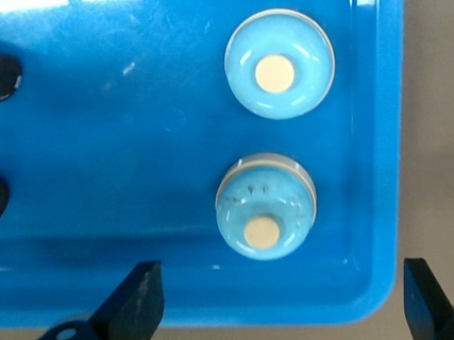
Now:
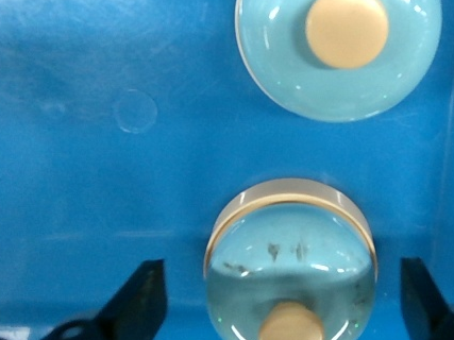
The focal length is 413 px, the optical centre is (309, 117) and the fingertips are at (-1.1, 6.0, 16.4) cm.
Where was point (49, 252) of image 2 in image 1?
[126, 203]
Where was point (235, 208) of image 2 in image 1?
[232, 170]
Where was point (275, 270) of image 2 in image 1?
[252, 199]
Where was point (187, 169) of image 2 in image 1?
[204, 149]
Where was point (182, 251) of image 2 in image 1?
[203, 198]
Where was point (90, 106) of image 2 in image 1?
[148, 116]
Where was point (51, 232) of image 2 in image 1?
[127, 191]
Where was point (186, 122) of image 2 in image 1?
[202, 123]
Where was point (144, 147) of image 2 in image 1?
[178, 138]
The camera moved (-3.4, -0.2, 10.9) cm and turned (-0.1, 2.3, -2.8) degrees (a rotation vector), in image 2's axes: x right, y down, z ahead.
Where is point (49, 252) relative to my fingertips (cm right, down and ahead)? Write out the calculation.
Same point in image 1: (126, 203)
Lens distortion: small
Without the rotation = (126, 203) rotated by (0.1, -2.3, 2.8) degrees = (102, 194)
Disparity in y = 194 - 252 = -58 px
Pixels from centre = 194 - 117 = 77 px
Depth = (focal length · move down - pixels from centre · move ahead) / disparity = (413 · (-0.2) - 77 · 10.9) / (-58) = (-82.6 - 839.3) / (-58) = -921.9 / (-58) = 15.9 cm
Right of the camera ≈ -10.2 cm
Down from the camera ≈ 5.3 cm
From the fingertips = (right, down, depth) - fingertips = (-10.2, 5.3, 15.9) - (-1.1, 6.0, 16.4) = (-9.1, -0.7, -0.5) cm
Between the fingers? no
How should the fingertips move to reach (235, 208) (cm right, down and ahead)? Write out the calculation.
Same point in image 1: (232, 170)
Lens distortion: small
Without the rotation = (232, 170) rotated by (0.1, -2.3, 2.8) degrees = (212, 165)
Disparity in y = 165 - 208 = -43 px
Pixels from centre = 165 - 117 = 48 px
Depth = (focal length · move down - pixels from centre · move ahead) / disparity = (413 · (-0.2) - 48 · 10.9) / (-43) = (-82.6 - 523.2) / (-43) = -605.8 / (-43) = 14.1 cm
Right of the camera = (x - centre x) · depth / focal length = (235 - 309) · 14.1 / 413 = -2.5 cm
Down from the camera = (y - centre y) · depth / focal length = (208 - 117) · 14.1 / 413 = 3.1 cm
From the fingertips = (right, down, depth) - fingertips = (-2.5, 3.1, 14.1) - (-1.1, 6.0, 16.4) = (-1.4, -2.9, -2.3) cm
Between the fingers? no
